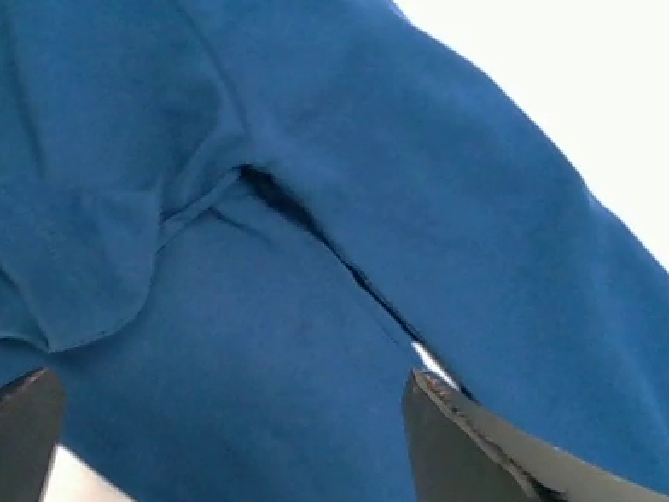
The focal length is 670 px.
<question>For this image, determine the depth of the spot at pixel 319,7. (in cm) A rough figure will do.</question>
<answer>24 centimetres.</answer>
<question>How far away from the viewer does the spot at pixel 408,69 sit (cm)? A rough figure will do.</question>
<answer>25 centimetres.</answer>
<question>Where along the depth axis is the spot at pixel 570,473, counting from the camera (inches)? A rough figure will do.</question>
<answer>4 inches.</answer>
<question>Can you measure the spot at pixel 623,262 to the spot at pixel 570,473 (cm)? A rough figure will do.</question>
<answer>21 centimetres.</answer>
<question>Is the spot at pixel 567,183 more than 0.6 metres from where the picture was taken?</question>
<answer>No.</answer>
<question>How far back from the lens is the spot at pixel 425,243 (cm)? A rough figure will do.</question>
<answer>26 centimetres.</answer>
